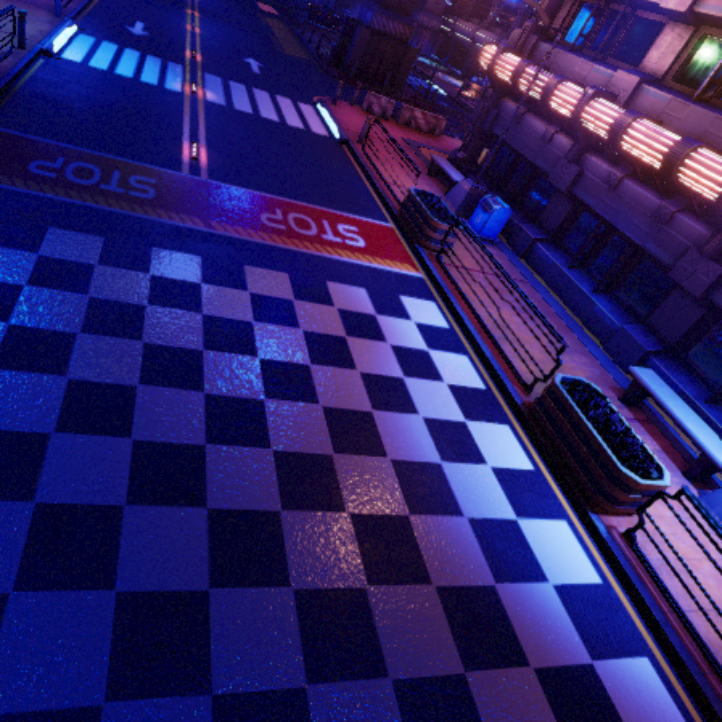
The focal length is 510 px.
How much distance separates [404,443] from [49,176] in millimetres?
8840

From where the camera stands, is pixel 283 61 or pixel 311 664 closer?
pixel 311 664

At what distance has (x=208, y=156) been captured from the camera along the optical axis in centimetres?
1349

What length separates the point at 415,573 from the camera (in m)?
6.67

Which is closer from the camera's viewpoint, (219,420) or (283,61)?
(219,420)

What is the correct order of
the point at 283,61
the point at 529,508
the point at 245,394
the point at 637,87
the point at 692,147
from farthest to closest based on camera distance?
the point at 283,61
the point at 637,87
the point at 692,147
the point at 529,508
the point at 245,394

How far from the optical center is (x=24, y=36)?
1352 cm

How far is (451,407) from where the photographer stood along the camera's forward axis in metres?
9.46

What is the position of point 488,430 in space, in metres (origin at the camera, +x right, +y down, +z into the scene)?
(2.13, 1.14, 9.41)

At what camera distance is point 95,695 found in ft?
14.5

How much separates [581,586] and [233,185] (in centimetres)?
1103

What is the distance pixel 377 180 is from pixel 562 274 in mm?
6421

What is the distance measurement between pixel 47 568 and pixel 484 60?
19.4m

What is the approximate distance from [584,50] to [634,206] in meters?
6.14

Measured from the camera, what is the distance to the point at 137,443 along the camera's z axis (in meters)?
6.24

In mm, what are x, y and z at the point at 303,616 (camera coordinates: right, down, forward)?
(-648, 2650, 5674)

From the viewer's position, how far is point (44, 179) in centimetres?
953

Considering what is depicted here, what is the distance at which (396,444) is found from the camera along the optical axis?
8.18 meters

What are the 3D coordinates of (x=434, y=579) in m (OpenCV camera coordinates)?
(0.85, 2.62, 6.73)

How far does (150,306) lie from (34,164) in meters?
4.96

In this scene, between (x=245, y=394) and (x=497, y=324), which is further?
(x=497, y=324)

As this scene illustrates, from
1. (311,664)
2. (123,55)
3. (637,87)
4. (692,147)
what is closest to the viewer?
(311,664)

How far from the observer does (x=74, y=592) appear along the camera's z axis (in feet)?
15.9
